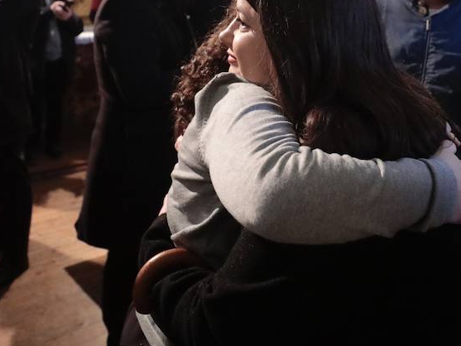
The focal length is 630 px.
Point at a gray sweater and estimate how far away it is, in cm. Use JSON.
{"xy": [284, 185], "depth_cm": 97.0}
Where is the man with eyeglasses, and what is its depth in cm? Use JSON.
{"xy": [135, 107], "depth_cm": 227.4}
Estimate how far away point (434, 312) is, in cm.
102.9
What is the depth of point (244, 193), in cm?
99.8
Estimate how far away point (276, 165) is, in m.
0.98
